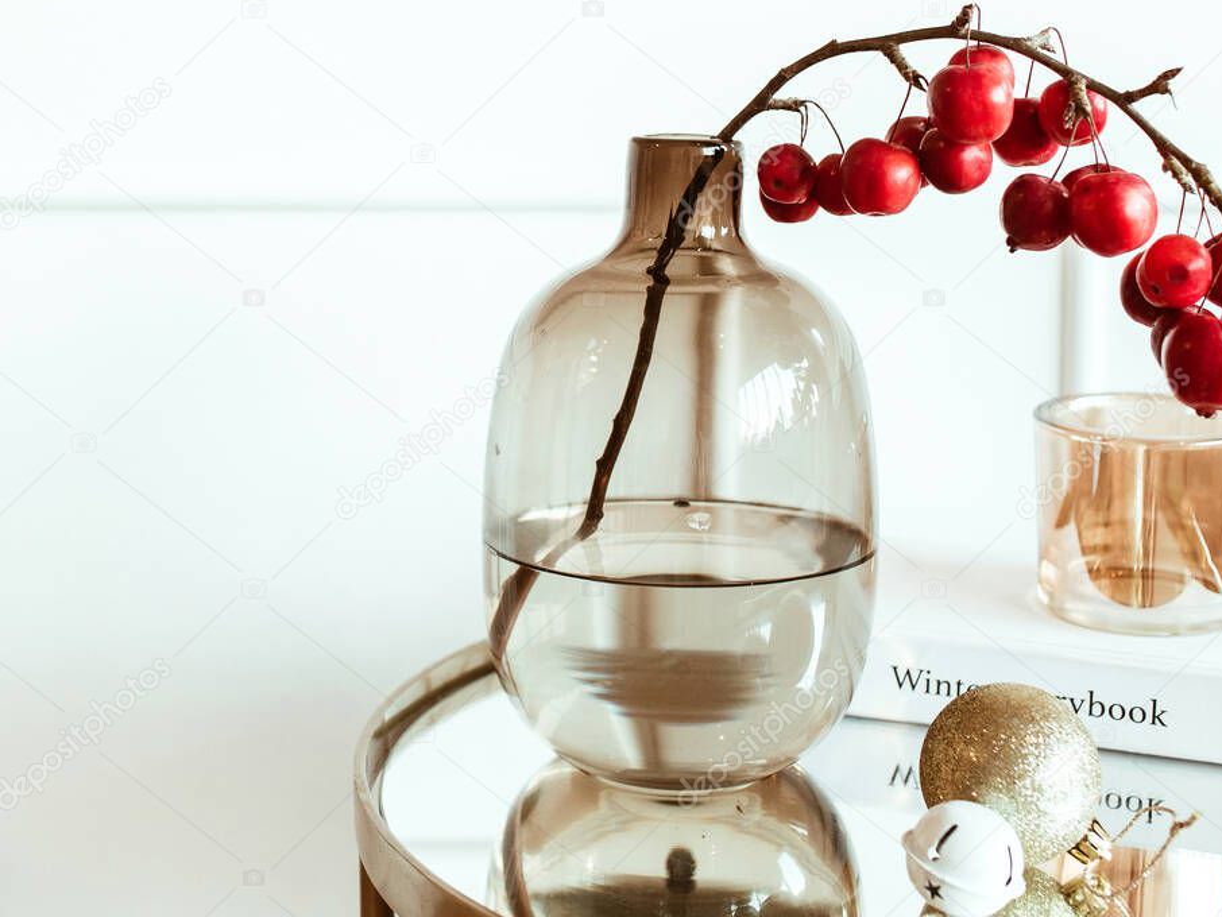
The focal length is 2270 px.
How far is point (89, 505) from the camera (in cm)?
109.7
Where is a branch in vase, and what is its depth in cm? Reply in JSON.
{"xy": [765, 104], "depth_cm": 75.4}
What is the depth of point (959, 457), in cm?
106.9
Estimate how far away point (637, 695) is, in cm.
72.9
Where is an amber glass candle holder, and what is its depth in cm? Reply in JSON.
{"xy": [1147, 513], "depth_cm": 84.0}
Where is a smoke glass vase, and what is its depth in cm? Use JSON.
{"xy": [684, 500], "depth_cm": 74.7}
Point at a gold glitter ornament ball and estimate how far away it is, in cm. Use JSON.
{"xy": [1016, 763], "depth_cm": 72.3}
